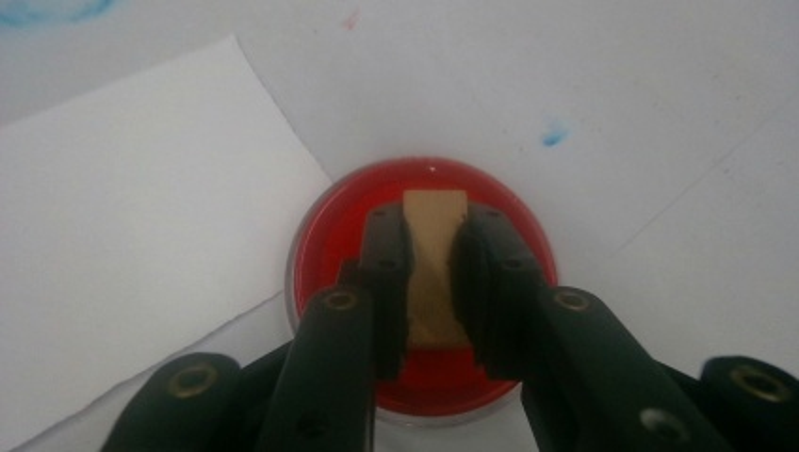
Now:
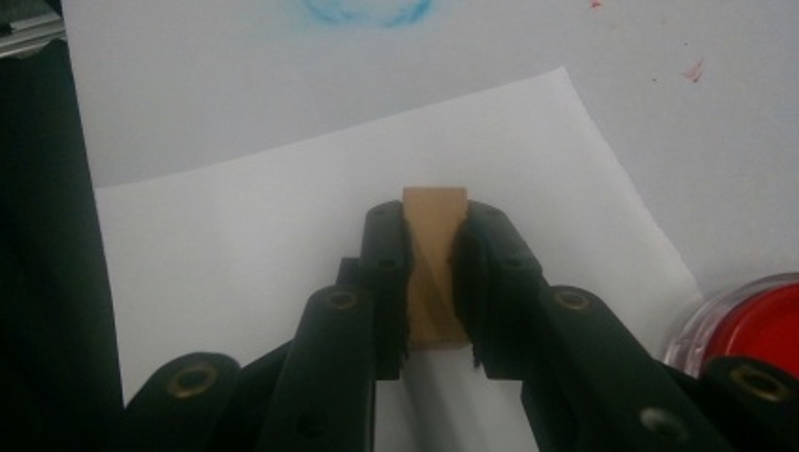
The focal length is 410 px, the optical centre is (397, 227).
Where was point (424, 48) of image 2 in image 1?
[110, 35]
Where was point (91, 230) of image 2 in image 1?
out of view
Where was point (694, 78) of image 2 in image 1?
[350, 25]
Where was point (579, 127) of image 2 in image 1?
[245, 79]
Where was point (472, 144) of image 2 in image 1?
[149, 109]
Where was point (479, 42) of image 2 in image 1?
[161, 23]
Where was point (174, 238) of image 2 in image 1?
out of view
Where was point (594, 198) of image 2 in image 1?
[254, 134]
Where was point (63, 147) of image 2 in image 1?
out of view
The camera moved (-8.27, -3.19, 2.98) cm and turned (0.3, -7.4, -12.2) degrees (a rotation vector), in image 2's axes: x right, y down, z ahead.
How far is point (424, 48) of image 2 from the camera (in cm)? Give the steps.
Match in image 1: (110, 35)
Lens distortion: small
With the camera's turn undone = (110, 35) rotated by (-0.3, 7.4, 12.2) degrees = (225, 4)
Shift in x = 225 − 424 = -199 px
Pixels from centre = 225 − 397 = -172 px
Depth = (focal length × move right − pixels from centre × move ahead) / shift = (410 × (-8.27) − (-172) × 2.98) / (-199) = (-3390.7 − (-512.56)) / (-199) = -2878.14 / (-199) = 14.5 cm
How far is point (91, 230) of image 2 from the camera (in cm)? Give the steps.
Match in image 1: out of view, so can't triangulate
Depth by eye ≈ 11.7 cm
